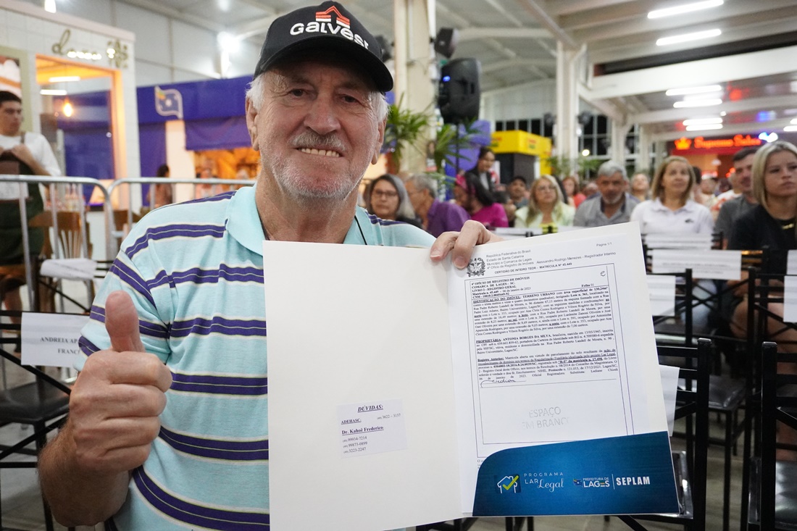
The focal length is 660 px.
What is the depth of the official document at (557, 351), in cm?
74.4
